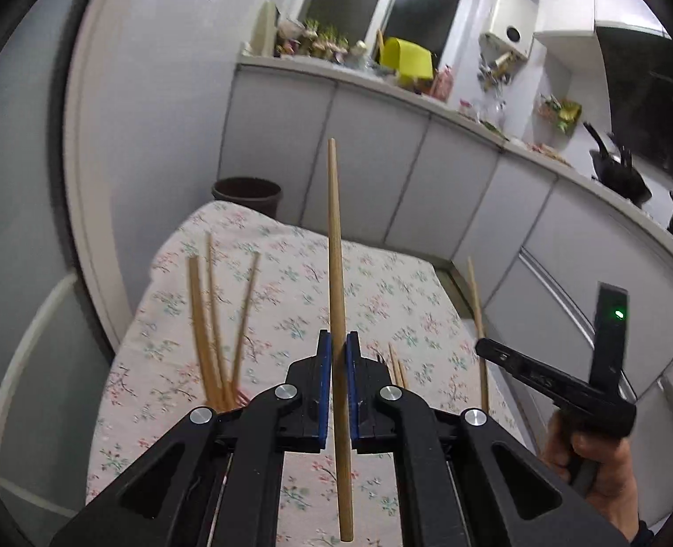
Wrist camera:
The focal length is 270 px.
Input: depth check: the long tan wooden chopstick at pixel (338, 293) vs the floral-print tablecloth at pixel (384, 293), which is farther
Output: the floral-print tablecloth
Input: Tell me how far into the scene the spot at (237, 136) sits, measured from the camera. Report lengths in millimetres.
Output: 949 millimetres
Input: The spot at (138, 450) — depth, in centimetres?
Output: 19.0 centimetres
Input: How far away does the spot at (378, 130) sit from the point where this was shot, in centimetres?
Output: 97.4 centimetres
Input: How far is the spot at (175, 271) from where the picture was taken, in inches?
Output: 15.8 inches
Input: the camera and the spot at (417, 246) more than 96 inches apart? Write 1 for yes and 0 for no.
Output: 0
